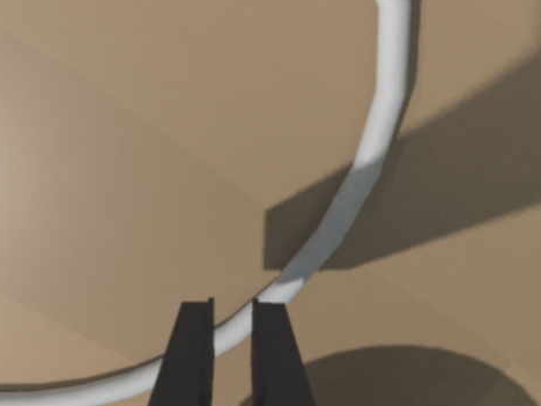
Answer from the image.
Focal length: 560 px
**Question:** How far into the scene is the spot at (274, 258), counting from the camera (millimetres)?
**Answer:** roughly 136 millimetres

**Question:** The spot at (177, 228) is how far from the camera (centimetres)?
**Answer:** roughly 13.1 centimetres

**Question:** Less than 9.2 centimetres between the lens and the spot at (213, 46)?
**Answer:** nope

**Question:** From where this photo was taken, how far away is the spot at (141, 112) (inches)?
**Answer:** roughly 4.8 inches

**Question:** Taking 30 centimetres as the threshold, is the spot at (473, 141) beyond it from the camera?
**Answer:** nope

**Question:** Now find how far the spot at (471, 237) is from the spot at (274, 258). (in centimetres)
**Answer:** roughly 4.8 centimetres

